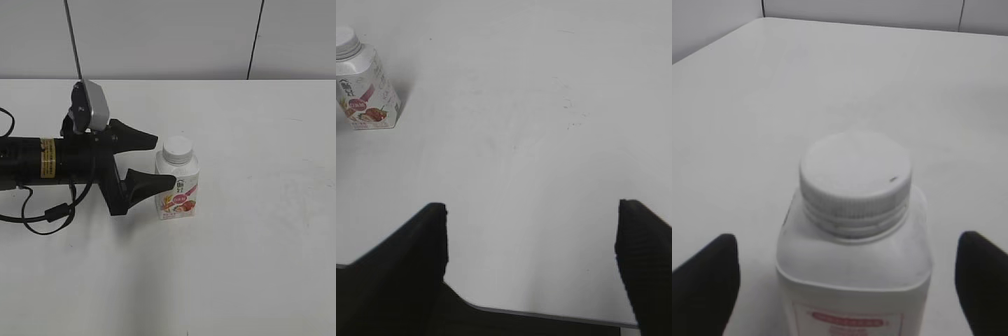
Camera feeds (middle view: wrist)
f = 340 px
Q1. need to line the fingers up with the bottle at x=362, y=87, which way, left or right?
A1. Left.

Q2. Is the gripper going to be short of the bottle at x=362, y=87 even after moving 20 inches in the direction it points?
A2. No.

